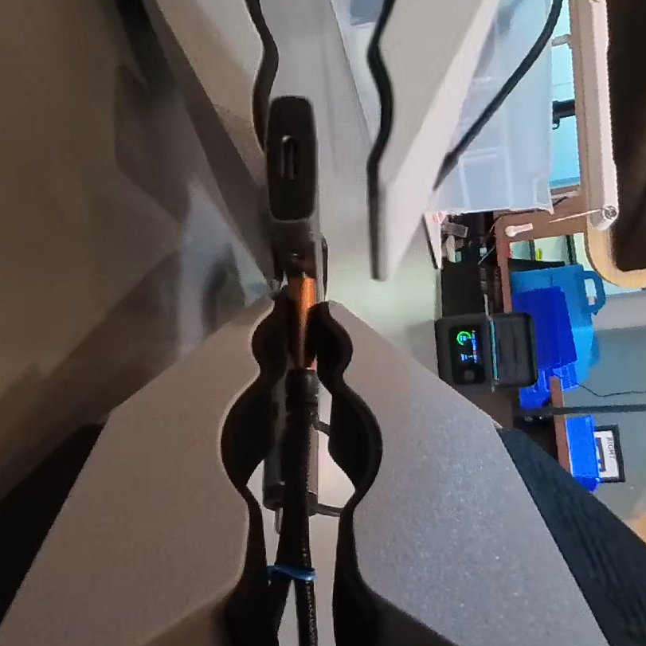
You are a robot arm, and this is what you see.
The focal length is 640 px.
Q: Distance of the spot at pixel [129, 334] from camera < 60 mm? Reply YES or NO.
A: NO
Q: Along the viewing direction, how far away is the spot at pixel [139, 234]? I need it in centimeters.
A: 13.8
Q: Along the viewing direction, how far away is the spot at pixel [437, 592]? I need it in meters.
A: 0.070
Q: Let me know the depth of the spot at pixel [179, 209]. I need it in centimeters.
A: 15.7
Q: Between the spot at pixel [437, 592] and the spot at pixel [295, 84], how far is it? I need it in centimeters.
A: 23.0
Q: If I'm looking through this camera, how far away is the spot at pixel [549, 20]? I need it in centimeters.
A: 31.1
